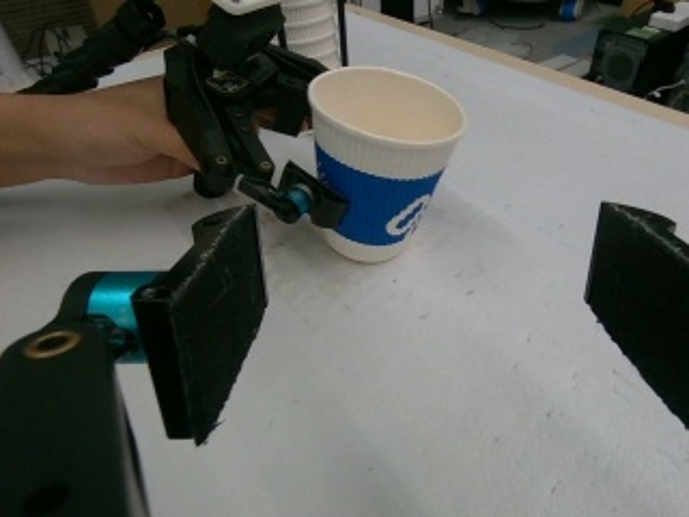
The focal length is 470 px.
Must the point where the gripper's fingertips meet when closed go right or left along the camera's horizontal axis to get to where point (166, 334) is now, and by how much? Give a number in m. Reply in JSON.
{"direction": "left", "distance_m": 0.046}

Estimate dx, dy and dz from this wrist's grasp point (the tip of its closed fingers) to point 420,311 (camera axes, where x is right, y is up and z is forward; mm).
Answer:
(23, -23, 145)

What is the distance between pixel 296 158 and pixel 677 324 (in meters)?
0.339

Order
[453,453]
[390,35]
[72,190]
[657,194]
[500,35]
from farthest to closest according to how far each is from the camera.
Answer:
[500,35]
[390,35]
[72,190]
[657,194]
[453,453]

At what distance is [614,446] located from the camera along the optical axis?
0.620 feet

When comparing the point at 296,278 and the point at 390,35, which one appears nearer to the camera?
the point at 296,278

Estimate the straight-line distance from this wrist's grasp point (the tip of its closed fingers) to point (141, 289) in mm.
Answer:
62

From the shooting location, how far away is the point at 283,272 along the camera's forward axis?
0.289 meters

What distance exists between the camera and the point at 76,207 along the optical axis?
0.363 meters

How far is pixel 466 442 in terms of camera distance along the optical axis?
0.652ft

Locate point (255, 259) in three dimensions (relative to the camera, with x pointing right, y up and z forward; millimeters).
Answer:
(-19, 0, 105)

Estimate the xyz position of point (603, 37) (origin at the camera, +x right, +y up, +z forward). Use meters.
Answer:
(0.821, 0.700, 1.400)

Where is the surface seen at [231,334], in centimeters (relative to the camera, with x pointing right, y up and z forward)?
(-2.1, -1.5, 9.3)

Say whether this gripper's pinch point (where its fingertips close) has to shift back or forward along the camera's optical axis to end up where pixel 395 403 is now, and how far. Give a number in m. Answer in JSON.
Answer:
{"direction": "forward", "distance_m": 0.105}

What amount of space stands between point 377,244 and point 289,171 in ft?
0.212

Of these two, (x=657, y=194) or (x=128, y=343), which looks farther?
(x=657, y=194)

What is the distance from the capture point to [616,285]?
95mm

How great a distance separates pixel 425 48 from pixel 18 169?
1.424 feet

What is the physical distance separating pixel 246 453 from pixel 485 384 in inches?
4.43

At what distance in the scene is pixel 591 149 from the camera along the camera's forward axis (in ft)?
1.180

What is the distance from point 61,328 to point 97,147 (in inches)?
9.39

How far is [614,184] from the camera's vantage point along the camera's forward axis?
322 mm

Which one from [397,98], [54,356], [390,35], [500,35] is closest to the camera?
[54,356]

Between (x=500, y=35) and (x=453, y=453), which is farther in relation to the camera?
(x=500, y=35)

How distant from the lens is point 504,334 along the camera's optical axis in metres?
0.237

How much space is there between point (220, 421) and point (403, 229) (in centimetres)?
13.7

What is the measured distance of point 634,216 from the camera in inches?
3.61
